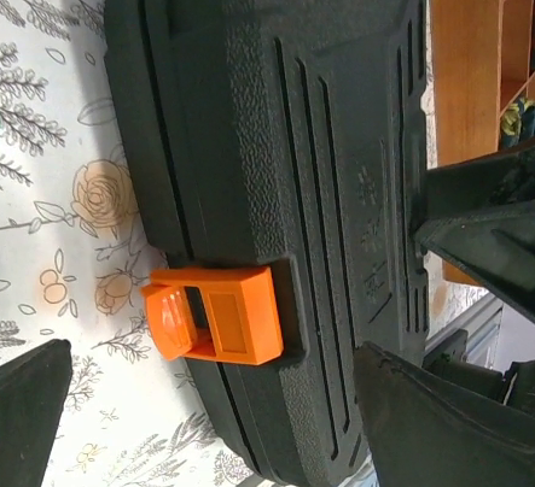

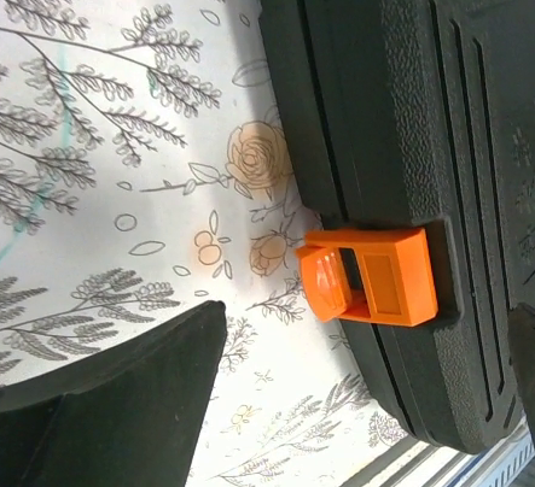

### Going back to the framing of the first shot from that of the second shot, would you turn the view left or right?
right

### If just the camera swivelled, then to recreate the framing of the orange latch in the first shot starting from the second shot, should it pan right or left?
right

